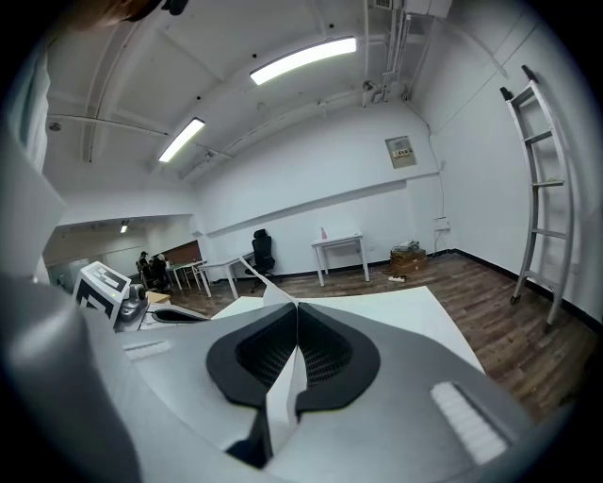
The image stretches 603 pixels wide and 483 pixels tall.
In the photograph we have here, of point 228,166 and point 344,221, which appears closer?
point 344,221

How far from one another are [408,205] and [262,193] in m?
2.513

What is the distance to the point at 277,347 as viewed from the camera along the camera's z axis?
0.266ft

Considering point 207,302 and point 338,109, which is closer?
point 338,109

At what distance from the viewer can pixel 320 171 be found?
218.7 cm

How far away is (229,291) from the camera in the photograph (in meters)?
2.596

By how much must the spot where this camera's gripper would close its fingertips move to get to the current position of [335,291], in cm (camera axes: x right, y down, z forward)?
(46.6, 72.0, 170.1)

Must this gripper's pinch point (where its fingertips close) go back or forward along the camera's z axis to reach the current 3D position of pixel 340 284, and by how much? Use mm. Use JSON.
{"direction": "forward", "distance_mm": 1868}

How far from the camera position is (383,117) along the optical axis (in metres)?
1.710

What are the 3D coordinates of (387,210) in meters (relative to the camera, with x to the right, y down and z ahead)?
(1.350, -0.372, 2.022)

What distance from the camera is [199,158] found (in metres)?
2.476

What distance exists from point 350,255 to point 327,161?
1586 mm

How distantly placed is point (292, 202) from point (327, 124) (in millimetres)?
1457

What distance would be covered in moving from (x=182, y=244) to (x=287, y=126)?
4282mm

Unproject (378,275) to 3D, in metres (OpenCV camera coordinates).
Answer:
(1.103, 0.597, 1.863)

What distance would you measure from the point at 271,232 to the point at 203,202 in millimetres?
2036

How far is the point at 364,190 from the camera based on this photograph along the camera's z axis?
6.838 ft

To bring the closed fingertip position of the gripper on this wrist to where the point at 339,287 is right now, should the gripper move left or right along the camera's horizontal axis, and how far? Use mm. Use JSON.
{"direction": "right", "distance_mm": 542}

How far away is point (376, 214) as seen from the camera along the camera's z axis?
2.090 metres

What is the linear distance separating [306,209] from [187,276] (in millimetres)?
3675

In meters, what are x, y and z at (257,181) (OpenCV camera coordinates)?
(-0.840, -1.009, 2.555)

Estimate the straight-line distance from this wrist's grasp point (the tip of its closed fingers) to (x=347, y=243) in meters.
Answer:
1.898

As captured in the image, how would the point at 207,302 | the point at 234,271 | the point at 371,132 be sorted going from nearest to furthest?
the point at 371,132 → the point at 207,302 → the point at 234,271

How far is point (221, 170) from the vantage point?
109.22 inches

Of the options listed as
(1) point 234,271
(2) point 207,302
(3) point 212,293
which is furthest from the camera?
(1) point 234,271

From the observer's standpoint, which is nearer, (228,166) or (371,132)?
(371,132)

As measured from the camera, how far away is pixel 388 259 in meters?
2.121
